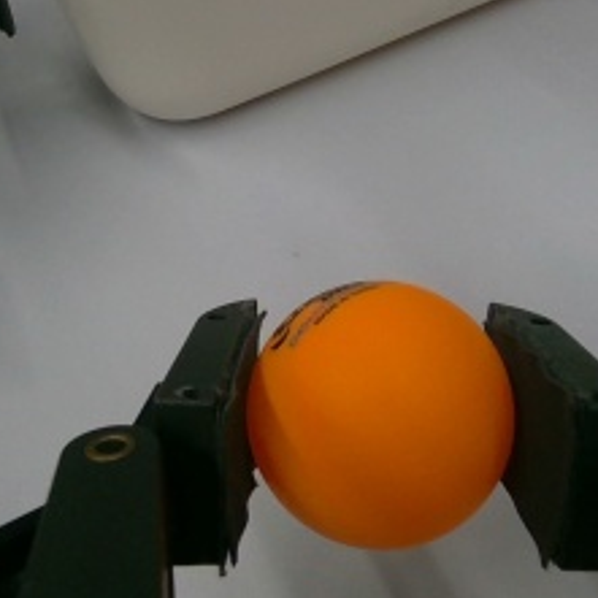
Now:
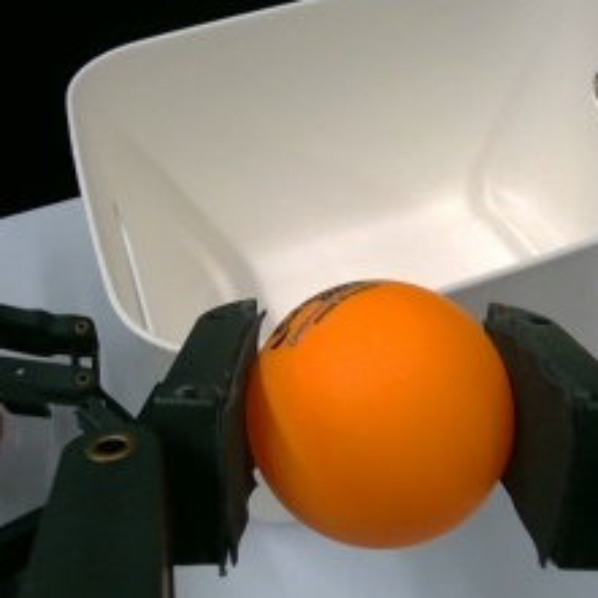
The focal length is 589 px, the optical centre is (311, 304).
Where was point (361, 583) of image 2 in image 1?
[291, 163]
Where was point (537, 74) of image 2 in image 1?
out of view
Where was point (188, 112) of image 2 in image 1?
out of view
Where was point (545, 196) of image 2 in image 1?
out of view
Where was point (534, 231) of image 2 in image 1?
out of view
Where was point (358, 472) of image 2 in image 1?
moved
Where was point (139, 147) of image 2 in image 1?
out of view
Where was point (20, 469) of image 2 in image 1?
out of view
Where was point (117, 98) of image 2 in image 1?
out of view
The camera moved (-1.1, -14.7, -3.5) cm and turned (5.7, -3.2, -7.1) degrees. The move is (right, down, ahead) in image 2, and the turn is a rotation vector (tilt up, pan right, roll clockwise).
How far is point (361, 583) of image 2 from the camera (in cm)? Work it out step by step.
Same point in image 1: (291, 163)
Lens distortion: small
Corrected for the turn = (291, 163) rotated by (-5.7, 3.2, 7.1) degrees = (338, 224)
Shift in y = 224 − 583 = -359 px
Pixels from centre = 224 − 304 = -80 px
Depth = (focal length × move down − pixels from centre × move ahead) ÷ shift = (589 × (-14.7) − (-80) × (-3.5)) ÷ (-359) = (-8658.3 − 280) ÷ (-359) = -8938.3 ÷ (-359) = 24.9 cm
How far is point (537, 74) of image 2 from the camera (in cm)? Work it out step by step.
Same point in image 1: out of view, so can't triangulate
Depth ≈ 33.2 cm
